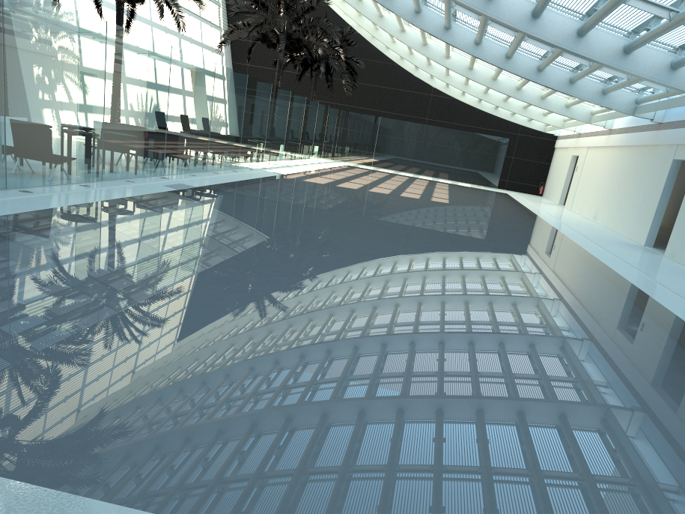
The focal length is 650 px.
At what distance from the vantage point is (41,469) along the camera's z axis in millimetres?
2744

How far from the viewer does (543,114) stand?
104 feet

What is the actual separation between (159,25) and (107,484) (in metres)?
30.4

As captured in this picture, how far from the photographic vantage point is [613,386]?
5.36 meters

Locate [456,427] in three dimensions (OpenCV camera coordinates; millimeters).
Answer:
(715, 1053, 3977)

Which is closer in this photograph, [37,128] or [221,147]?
[37,128]

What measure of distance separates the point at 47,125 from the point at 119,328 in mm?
7044

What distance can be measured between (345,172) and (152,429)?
26.8m

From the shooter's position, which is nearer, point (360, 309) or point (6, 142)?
point (360, 309)

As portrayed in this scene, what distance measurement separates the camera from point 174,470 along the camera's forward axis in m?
2.91

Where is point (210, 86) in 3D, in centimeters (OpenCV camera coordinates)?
(-332, -418, 1752)

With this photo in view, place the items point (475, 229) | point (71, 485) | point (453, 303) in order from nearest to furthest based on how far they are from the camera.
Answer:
point (71, 485)
point (453, 303)
point (475, 229)

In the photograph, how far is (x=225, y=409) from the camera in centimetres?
368

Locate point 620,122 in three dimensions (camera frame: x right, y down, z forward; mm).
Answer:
(9732, -4559, 24445)

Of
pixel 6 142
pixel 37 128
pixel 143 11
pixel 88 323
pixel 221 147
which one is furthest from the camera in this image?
pixel 143 11

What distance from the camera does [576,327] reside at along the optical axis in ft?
24.0

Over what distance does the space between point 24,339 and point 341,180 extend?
67.7 feet

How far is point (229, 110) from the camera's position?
19.2 metres

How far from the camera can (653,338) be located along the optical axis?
24.4 feet

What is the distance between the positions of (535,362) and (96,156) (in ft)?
30.7

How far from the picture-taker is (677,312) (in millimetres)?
9337

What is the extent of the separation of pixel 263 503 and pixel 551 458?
1888 millimetres
